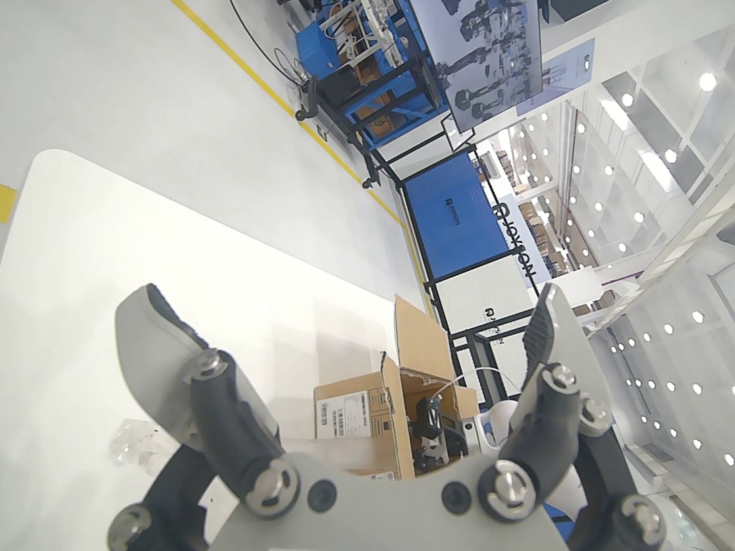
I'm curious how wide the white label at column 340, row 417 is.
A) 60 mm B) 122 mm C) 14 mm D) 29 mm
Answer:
A)
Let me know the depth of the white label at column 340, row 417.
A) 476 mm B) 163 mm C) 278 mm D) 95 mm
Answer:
A)
